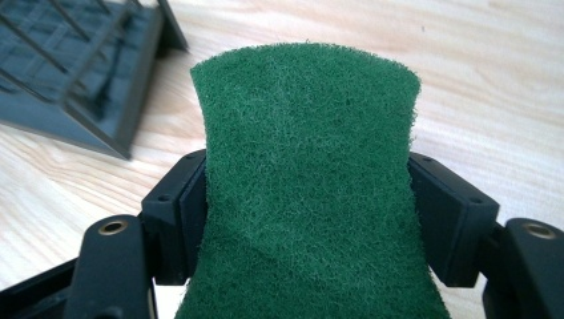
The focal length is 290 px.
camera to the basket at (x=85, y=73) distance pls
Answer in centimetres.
approximately 14.5 cm
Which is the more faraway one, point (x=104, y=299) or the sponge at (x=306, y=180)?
the sponge at (x=306, y=180)
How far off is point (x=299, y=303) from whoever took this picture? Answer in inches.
approximately 2.8 in
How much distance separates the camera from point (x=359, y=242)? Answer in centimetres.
approximately 7.6 cm
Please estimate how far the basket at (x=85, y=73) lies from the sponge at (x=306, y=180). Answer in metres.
approximately 0.134 m
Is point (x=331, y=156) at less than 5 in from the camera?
yes
